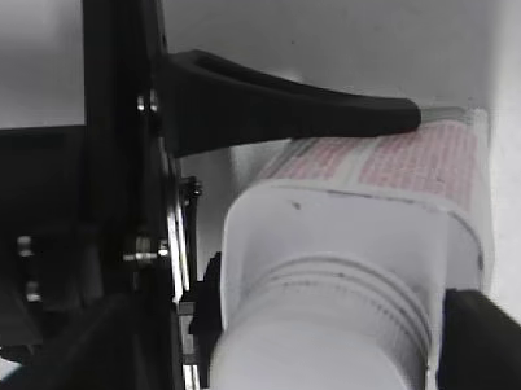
<question>Which side of the frame, right or left, is free of the bottle at <376, 197>?</question>
<answer>Left.</answer>
<question>Swinging the camera to the left, is the bottle at <376, 197> lost from view earlier or later than the middle of the current shot?</question>
<answer>Earlier.</answer>
